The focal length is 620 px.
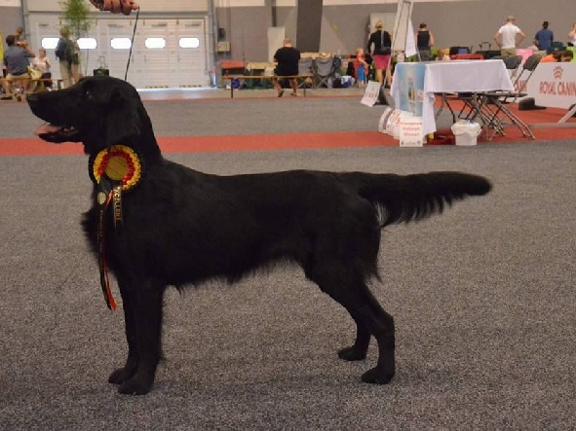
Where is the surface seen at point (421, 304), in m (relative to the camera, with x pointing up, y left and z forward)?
(-0.38, -0.57, 2.66)

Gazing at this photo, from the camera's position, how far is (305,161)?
6.46 metres

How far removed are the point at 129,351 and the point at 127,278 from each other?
0.32 m

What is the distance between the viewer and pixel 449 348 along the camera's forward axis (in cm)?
223

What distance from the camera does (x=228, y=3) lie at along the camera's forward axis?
79.0ft

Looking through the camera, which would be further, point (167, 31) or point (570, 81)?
point (167, 31)

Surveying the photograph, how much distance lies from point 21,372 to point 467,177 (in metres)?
1.62

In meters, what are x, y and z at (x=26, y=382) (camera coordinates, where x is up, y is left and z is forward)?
(-0.54, 0.85, 2.00)

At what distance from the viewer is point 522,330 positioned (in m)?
2.37

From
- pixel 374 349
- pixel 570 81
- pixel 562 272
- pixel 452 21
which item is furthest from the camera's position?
pixel 452 21

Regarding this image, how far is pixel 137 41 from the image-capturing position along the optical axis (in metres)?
24.3

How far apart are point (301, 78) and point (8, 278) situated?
55.7ft

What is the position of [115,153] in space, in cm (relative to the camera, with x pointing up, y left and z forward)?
(19, 52, 187)

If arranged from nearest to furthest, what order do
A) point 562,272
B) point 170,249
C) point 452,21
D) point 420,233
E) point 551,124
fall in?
point 170,249, point 562,272, point 420,233, point 551,124, point 452,21

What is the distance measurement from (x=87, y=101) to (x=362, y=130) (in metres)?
7.46

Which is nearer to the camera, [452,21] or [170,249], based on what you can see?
[170,249]

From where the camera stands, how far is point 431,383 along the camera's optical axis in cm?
198

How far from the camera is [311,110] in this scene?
1269 cm

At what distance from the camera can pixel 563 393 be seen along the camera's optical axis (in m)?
1.89

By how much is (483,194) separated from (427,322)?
0.66 metres

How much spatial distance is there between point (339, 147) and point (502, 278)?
4.62 m

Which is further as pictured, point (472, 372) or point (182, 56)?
point (182, 56)

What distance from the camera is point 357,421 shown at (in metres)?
1.76
